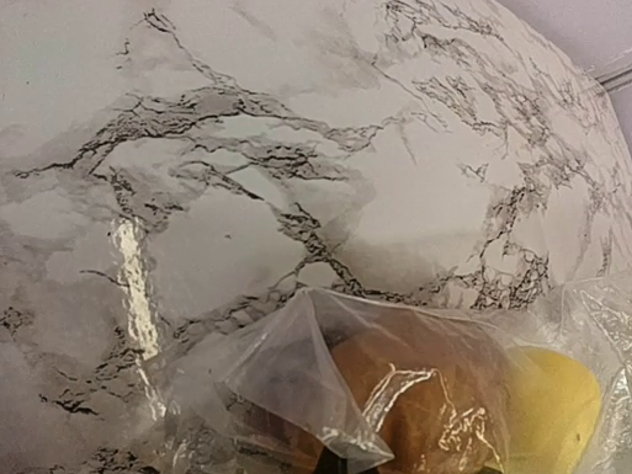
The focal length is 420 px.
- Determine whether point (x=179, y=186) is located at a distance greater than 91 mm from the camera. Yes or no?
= Yes.
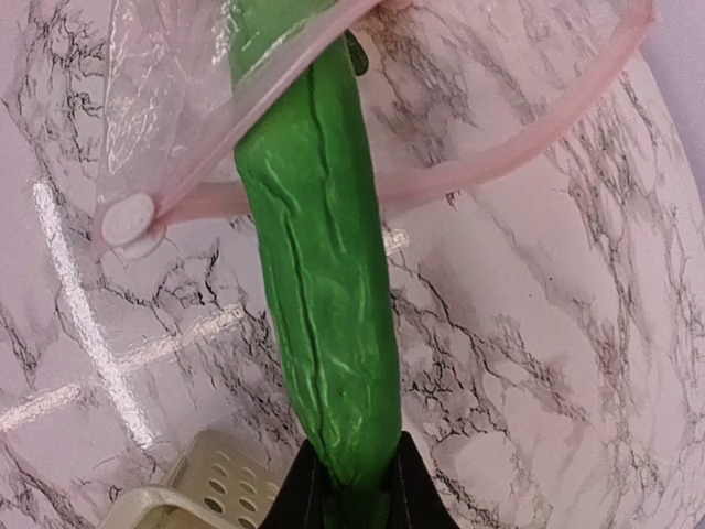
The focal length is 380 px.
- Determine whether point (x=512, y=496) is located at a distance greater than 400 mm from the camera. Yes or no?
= No.
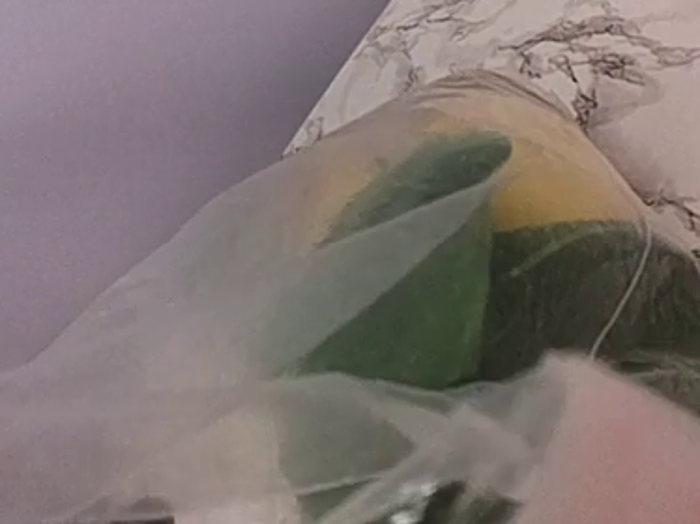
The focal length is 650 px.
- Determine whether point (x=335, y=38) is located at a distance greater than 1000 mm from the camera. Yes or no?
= No.
